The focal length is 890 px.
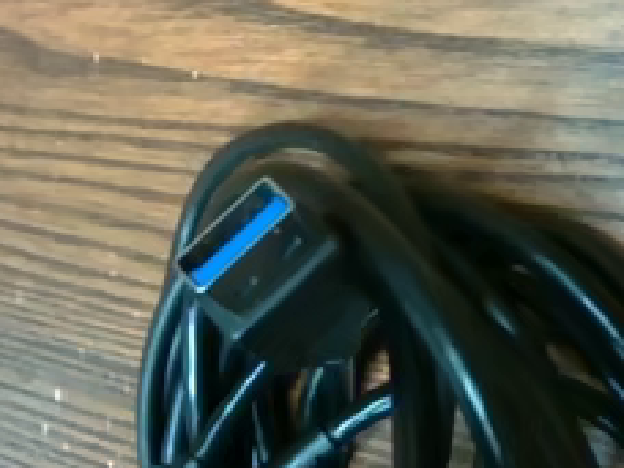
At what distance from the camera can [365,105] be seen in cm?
14.3

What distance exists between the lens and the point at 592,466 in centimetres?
11.3

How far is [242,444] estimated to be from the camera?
0.470 feet

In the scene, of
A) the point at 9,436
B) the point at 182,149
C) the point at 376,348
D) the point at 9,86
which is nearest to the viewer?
the point at 376,348

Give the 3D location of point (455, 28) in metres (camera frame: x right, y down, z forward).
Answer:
(0.022, -0.030, 0.132)

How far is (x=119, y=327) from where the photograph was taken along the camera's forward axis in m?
0.184

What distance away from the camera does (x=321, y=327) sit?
0.119 m

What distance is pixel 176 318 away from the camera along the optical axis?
0.146 metres

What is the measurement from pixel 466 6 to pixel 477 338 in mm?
53

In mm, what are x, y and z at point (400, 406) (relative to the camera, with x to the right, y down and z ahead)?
(12, 23, 116)

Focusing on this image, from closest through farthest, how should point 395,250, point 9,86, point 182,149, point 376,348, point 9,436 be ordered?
point 395,250 → point 376,348 → point 182,149 → point 9,86 → point 9,436

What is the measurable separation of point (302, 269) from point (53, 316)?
3.94 inches

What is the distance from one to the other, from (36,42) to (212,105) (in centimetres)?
4.5

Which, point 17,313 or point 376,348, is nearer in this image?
point 376,348

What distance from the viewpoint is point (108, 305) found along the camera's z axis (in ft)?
0.606

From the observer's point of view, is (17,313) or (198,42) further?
(17,313)

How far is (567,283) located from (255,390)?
51 millimetres

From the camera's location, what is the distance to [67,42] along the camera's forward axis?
17.8cm

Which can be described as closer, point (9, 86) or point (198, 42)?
point (198, 42)

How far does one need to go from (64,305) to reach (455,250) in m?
0.099

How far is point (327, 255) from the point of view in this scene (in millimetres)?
111

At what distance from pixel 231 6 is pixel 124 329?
6.9 cm

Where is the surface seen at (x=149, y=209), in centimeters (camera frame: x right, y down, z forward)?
(-3.0, -0.4, 17.3)
